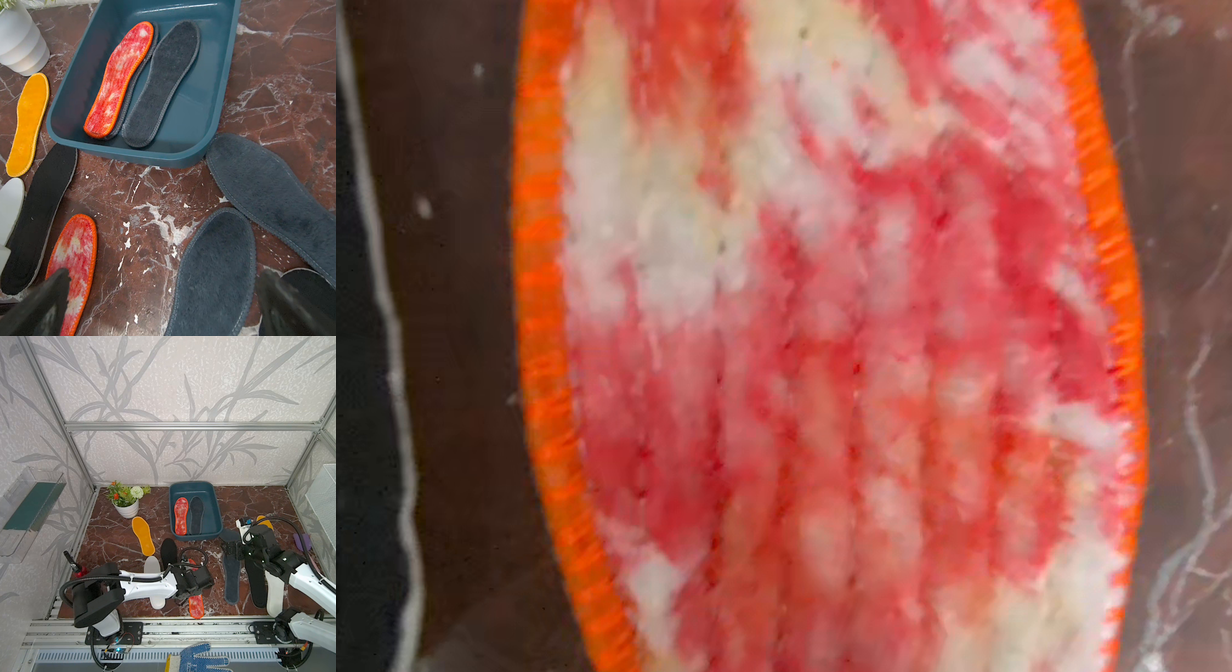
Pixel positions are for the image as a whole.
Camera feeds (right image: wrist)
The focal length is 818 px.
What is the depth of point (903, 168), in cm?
9.5
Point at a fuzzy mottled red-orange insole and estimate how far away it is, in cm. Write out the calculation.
Pixel: (826, 298)
Edges: (525, 409), (1142, 387)
Apparent size = √((1142 - 525)² + (409 - 387)²) = 617 px
Physical size ≈ 7.4 cm
Depth = focal length × physical size / apparent size = 818 × 7.4 / 617 = 9.8 cm
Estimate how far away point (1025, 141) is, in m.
0.10
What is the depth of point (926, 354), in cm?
9.8
